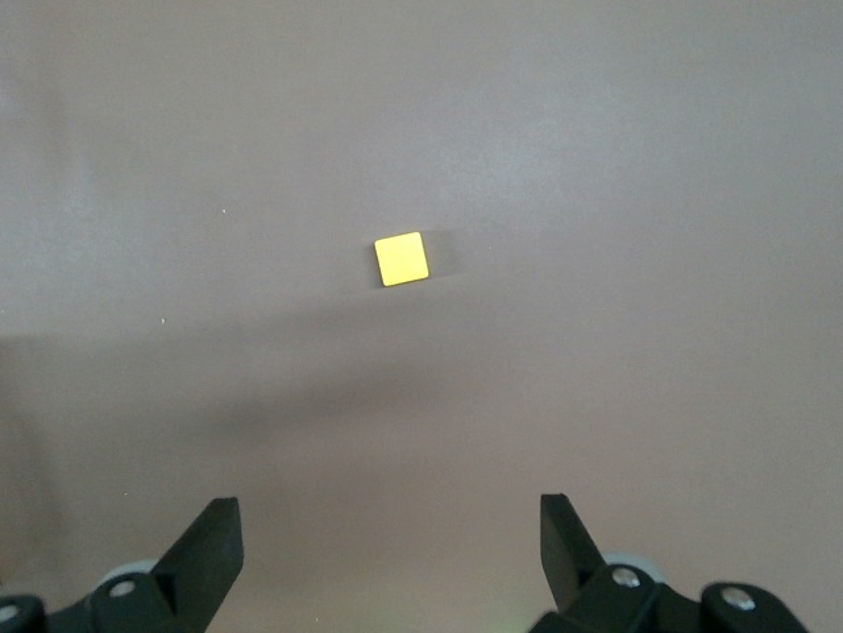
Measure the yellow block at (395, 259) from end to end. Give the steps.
True span ~ 5.0 cm
Edge pixels: (379, 263), (424, 253)
Apparent span = sqrt((424 - 379)**2 + (263 - 253)**2) = 46 px
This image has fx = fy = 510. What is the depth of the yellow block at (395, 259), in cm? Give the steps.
Distance from the camera = focal length * true span / apparent span = 510 * 5.0 / 46 = 55.4 cm
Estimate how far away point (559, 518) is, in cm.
13.2
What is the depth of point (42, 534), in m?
0.671
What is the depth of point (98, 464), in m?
0.652
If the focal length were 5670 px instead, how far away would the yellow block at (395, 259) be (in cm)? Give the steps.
Distance from the camera = focal length * true span / apparent span = 5670 * 5.0 / 46 = 616.3 cm
